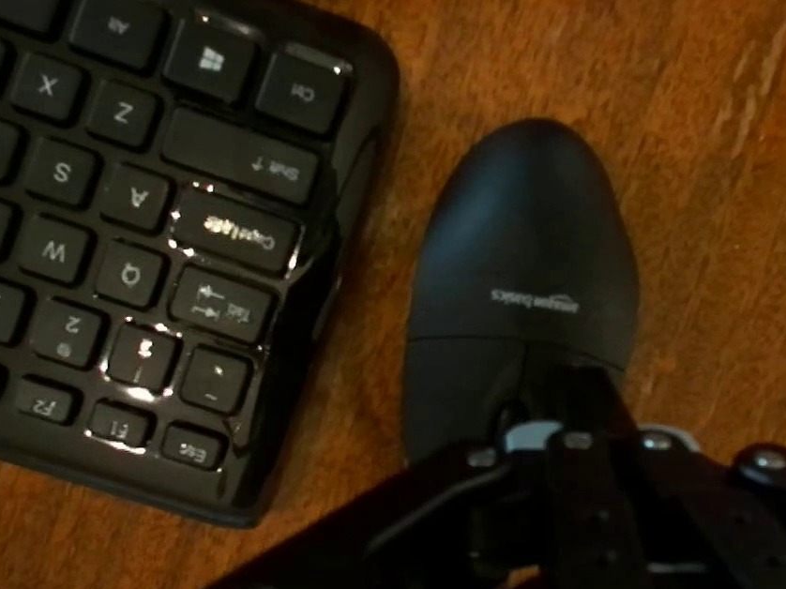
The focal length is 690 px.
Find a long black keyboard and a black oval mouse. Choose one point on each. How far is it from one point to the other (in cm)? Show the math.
Long black keyboard: at (77, 197), depth ≈ 17.0 cm
Black oval mouse: at (526, 225), depth ≈ 17.1 cm
Offset in the image plane ≈ 11.1 cm
Depth offset = 17.1 - 17.0 = 0.1 cm
Distance = √(offset in the image plane² + depth offset²) = √(11.1² + 0.1²) = 11.1 cm
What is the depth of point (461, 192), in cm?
18.0
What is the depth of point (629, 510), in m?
0.099
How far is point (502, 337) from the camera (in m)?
0.170
